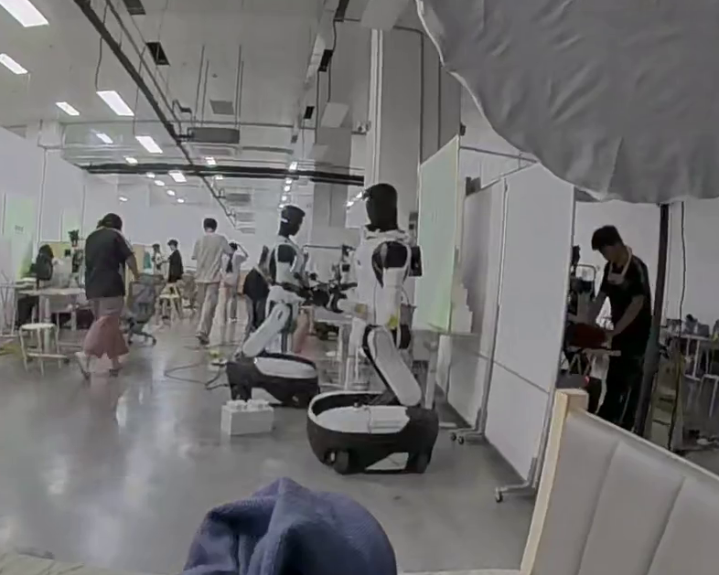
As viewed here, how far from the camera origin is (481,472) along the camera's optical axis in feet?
9.27

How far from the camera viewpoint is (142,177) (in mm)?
6640

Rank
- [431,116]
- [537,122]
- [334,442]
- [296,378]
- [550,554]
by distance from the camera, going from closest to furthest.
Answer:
1. [550,554]
2. [537,122]
3. [334,442]
4. [296,378]
5. [431,116]

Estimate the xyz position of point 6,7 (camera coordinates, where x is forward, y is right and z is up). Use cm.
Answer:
(350.8, -295.1, 266.7)

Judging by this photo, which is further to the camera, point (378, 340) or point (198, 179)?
point (198, 179)

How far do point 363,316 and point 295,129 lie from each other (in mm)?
5346

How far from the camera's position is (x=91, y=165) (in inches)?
262.37

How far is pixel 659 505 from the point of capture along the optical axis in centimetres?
63.7

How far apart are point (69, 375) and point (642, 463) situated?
186.58 inches

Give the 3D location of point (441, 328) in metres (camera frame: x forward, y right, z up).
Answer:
(3.590, 0.571, -0.275)

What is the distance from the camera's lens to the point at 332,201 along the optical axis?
686.6 cm

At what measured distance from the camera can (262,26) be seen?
6.56m

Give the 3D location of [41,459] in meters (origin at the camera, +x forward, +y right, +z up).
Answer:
(2.354, -1.724, -0.920)

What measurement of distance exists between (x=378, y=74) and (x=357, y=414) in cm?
461.8

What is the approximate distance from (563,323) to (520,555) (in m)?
1.10

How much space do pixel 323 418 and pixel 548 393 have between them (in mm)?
1191

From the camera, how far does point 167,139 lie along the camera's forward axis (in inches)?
275.53

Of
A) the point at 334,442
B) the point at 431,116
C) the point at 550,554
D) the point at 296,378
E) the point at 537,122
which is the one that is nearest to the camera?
the point at 550,554

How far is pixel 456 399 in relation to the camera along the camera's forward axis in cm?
396.9

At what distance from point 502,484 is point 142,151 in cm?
644.4

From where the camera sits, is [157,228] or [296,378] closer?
[296,378]

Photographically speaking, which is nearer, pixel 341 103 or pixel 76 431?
pixel 76 431

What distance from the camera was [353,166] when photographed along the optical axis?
689.8 centimetres
